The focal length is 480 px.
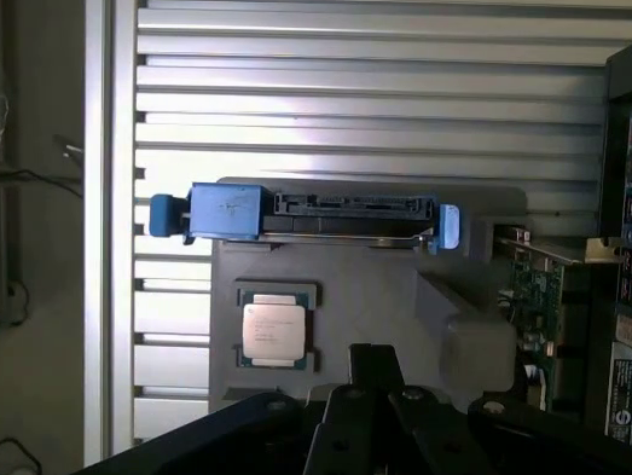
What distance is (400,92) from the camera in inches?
12.99

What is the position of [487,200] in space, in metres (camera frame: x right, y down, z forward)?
(0.120, -0.026, 0.327)

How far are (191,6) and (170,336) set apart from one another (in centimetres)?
23.8

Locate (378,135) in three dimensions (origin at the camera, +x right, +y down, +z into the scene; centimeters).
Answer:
(4.5, -7.2, 33.3)

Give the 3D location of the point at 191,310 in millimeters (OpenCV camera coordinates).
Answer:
(-90, 53, 350)

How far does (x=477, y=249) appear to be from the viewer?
306 mm

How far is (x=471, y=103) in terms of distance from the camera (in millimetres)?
327

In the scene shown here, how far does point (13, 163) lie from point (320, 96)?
111.5 cm

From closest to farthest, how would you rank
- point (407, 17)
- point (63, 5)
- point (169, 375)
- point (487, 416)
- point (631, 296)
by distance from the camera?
point (487, 416) → point (631, 296) → point (407, 17) → point (169, 375) → point (63, 5)

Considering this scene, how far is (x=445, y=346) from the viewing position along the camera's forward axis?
0.21m

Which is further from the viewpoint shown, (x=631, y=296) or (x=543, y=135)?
(x=543, y=135)

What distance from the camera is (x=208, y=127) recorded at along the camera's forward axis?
34.0 centimetres

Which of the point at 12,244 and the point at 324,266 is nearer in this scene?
the point at 324,266

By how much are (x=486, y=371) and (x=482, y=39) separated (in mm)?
238

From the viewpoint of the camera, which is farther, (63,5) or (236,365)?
(63,5)

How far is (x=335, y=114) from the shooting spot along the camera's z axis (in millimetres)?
334

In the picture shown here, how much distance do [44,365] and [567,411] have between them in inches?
49.53

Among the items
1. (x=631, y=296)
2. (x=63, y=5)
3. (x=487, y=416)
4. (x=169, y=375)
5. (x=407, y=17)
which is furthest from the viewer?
(x=63, y=5)

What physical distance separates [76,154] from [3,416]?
721 millimetres

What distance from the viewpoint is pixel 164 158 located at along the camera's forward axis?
0.34 metres

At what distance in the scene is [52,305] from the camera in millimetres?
1207

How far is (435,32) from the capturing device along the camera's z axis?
0.33 metres

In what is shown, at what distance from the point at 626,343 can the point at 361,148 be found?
0.713 ft
